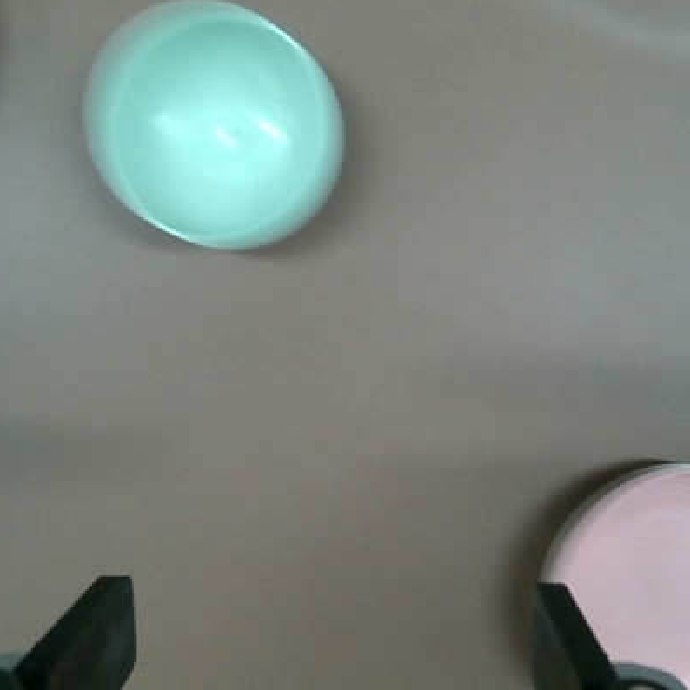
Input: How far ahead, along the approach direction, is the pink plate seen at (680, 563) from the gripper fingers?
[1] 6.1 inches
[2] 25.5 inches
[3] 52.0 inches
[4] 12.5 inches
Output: 4
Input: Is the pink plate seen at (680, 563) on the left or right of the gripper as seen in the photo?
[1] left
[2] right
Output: 2
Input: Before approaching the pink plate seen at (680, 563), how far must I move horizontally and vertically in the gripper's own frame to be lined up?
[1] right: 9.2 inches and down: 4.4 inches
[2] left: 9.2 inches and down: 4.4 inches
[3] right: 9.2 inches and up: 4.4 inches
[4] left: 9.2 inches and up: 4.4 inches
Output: 1
